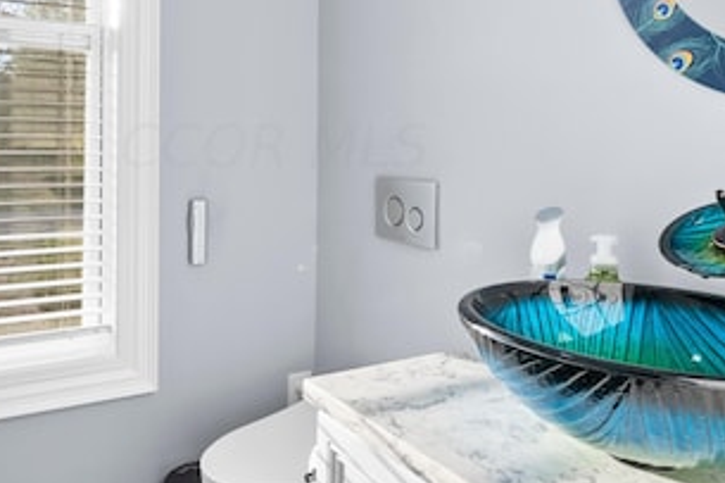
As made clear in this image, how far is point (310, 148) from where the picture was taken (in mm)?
2025

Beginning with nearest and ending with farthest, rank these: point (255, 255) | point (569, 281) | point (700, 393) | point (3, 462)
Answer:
1. point (700, 393)
2. point (569, 281)
3. point (3, 462)
4. point (255, 255)

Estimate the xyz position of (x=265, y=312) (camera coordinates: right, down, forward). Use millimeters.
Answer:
(-286, 197, 2031)

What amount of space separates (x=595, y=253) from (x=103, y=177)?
1.18 metres

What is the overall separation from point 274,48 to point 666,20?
1.07m

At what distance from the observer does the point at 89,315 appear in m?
1.78

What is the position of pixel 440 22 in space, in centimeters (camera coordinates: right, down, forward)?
(17, -50, 157)

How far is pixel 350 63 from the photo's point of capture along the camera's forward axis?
73.4 inches

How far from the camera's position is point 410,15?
1.65 meters

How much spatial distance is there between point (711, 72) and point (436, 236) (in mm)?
698

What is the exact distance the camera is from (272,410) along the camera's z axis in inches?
82.2

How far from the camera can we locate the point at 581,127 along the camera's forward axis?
4.31ft

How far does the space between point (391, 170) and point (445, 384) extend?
82 centimetres

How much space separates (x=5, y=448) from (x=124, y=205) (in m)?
0.64

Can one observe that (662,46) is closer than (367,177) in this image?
Yes

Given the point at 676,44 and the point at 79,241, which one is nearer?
the point at 676,44

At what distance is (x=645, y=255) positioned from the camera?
124 cm

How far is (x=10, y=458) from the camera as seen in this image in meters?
1.68

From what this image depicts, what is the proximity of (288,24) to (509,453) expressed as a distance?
4.68 ft

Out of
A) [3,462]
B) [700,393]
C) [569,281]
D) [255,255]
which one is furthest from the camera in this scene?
[255,255]

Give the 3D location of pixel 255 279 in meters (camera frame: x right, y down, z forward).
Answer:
(-0.31, 0.10, 2.00)

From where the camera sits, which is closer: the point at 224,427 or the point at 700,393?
the point at 700,393

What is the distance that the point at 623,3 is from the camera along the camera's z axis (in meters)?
1.21
